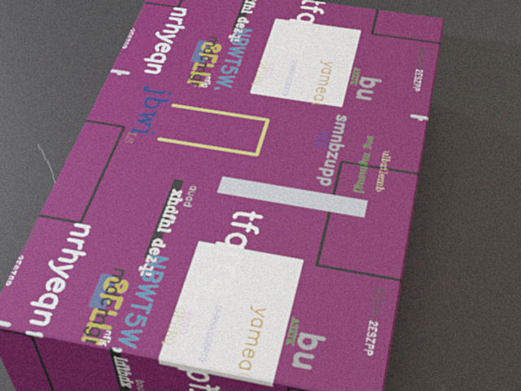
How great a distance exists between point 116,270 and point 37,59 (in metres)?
0.22

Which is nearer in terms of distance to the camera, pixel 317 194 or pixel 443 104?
pixel 317 194

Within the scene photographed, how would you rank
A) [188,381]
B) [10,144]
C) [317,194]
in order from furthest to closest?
[10,144], [317,194], [188,381]

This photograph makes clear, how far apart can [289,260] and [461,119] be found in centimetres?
18.0

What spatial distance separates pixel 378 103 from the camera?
0.44 m

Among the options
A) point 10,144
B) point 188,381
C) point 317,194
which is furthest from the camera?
point 10,144

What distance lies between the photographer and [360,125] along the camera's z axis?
0.43 m

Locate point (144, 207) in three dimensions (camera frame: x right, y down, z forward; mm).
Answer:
(-50, 5, 401)

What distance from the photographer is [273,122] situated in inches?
17.04

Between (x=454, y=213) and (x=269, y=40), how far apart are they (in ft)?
0.42

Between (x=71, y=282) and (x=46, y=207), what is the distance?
0.140 ft

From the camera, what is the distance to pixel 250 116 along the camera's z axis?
436mm

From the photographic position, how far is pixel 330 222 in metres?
0.39

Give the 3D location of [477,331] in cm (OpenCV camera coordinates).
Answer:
(10.0, 6.3, 42.6)

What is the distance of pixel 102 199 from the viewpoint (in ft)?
1.33

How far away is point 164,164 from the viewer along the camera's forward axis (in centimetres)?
41.7

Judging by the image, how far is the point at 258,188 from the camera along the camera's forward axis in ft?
1.33

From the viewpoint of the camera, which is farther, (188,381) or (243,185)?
(243,185)

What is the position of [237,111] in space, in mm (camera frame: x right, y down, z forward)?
(-11, -40, 438)

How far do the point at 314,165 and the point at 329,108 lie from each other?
0.121ft

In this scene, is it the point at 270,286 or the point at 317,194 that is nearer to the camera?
the point at 270,286

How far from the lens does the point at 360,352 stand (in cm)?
35.3

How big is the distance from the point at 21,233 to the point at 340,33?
0.627 ft
